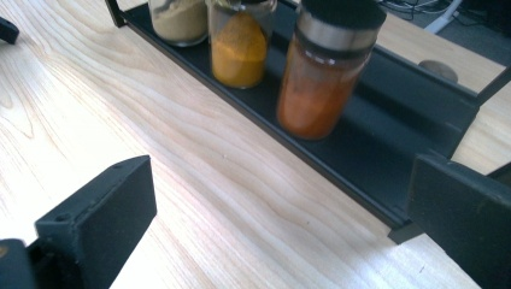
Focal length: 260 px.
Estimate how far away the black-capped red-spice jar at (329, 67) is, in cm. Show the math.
Actual span ~ 5.6 cm
Endpoints: (287, 56), (360, 75)
Span in pixels = sqrt((360 - 287)**2 + (75 - 56)**2) = 75 px
Depth = focal length * actual span / span in pixels = 260 * 5.6 / 75 = 19.4 cm
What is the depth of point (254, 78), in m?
0.270
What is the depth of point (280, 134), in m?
0.246
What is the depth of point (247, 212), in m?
0.210
